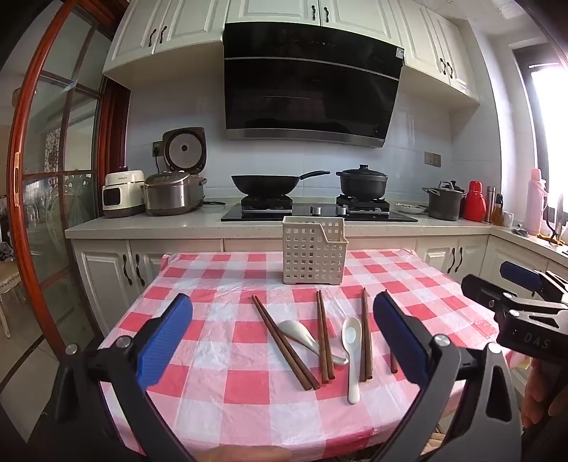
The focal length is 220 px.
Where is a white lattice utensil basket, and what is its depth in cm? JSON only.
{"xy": [312, 255], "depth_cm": 48.3}
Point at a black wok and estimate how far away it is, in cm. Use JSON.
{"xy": [269, 183], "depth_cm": 85.3}
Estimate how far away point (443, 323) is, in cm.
31.5
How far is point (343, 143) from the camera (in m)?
1.203
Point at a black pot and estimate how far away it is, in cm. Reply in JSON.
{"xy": [361, 181], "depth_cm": 89.8}
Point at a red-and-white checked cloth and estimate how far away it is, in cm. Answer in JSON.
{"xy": [248, 383], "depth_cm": 23.2}
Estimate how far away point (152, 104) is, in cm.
102.9
